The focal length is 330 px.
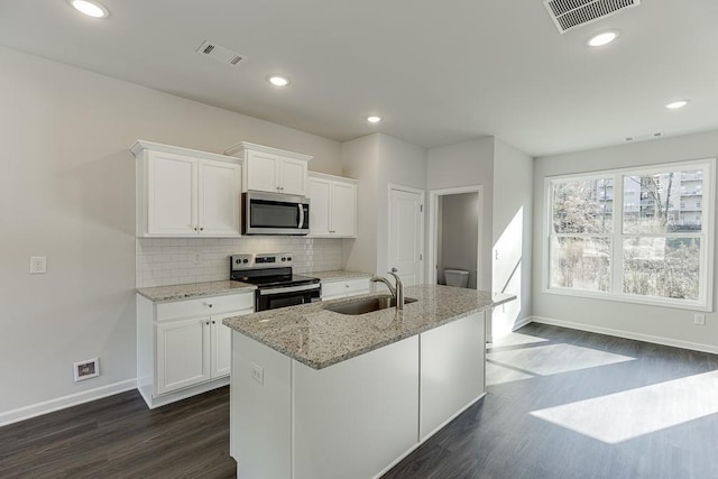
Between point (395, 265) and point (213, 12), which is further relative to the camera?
point (395, 265)

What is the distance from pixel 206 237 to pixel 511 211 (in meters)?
4.03

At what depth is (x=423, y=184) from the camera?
507 cm

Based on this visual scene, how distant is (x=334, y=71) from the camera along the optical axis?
273 cm

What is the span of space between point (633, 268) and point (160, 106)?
6185 mm

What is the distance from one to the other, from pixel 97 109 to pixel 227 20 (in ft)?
5.19

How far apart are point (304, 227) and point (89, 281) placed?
1.99 metres

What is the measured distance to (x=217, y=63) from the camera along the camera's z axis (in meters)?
2.62

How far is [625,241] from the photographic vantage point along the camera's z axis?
4.73 m

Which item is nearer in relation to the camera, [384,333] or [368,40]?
[384,333]

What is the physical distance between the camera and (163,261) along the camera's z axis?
3.13 meters

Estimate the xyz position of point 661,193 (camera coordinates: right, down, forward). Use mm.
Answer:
(4069, -619, 4473)

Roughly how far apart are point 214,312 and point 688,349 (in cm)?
561

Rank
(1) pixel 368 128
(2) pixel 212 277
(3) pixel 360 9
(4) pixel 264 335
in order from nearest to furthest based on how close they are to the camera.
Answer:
(4) pixel 264 335 < (3) pixel 360 9 < (2) pixel 212 277 < (1) pixel 368 128

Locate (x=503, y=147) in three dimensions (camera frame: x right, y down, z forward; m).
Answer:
(1.99, -1.27, 4.59)

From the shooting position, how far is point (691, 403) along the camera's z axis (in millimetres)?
2830

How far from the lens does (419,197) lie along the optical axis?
503cm

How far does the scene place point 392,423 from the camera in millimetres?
2002

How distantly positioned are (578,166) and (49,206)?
20.9 feet

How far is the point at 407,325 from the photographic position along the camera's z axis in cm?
187

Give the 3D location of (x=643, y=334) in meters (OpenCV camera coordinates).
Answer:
(3.89, 1.31, 4.55)

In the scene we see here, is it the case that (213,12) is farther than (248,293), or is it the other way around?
(248,293)

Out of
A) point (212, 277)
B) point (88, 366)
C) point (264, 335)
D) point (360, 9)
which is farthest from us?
point (212, 277)
